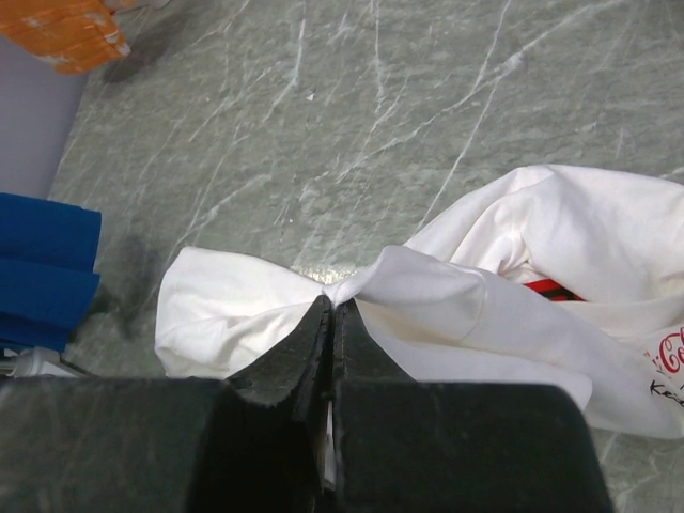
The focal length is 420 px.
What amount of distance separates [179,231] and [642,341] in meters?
0.510

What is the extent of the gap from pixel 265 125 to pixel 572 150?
1.159ft

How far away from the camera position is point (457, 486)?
0.093 ft

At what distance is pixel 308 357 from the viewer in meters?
0.090

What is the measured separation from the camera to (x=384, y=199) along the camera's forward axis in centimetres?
43.2

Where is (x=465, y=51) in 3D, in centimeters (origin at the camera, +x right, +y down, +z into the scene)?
(12.0, -21.2, 43.6)

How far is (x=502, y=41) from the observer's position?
0.421 m

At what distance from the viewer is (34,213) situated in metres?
0.449

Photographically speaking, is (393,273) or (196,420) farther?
(393,273)

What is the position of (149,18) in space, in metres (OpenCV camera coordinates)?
(-0.351, -0.409, 0.719)

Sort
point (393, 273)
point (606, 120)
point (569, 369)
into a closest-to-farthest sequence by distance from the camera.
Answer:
1. point (393, 273)
2. point (569, 369)
3. point (606, 120)

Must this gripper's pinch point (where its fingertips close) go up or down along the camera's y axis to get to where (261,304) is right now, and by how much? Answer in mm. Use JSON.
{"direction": "down", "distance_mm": 34}

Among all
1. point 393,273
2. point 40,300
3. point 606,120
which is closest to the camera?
point 393,273

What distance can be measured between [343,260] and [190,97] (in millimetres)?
373

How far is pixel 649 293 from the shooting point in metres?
0.297

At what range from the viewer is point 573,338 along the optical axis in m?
0.227

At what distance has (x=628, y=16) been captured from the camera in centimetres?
37.4

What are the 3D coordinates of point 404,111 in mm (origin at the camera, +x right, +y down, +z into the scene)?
(57, -153, 449)

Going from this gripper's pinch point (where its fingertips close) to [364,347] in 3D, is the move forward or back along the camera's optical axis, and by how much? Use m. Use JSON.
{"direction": "back", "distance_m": 0.054}

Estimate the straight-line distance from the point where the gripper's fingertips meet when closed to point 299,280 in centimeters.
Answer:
29.5

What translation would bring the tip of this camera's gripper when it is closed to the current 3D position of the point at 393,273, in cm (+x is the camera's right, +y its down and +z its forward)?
(2.2, -1.1, 1.4)

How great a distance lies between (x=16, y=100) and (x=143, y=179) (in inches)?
11.79

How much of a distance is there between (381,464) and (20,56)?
93.6 cm

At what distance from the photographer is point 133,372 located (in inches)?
20.55

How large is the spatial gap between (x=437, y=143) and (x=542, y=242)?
0.155 m

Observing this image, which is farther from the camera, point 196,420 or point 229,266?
point 229,266

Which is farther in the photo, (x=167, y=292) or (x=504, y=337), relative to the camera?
(x=167, y=292)
